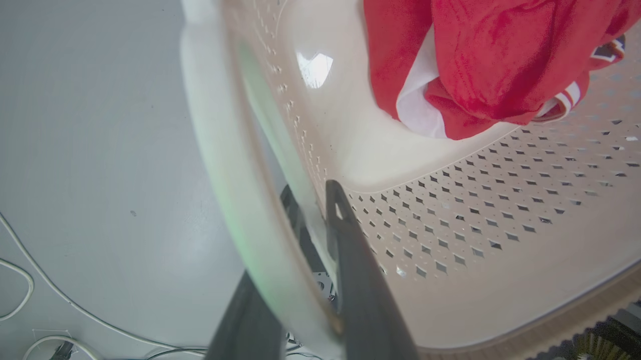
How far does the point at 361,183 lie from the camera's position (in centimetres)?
27.5

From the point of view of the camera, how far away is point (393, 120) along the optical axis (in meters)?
0.259

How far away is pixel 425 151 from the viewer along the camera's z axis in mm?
266

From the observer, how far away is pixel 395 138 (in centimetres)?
26.3

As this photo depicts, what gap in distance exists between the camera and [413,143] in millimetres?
264

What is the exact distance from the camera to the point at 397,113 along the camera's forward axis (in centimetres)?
23.5

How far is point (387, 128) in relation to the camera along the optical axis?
26.0 centimetres

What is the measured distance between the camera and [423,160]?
0.885 ft
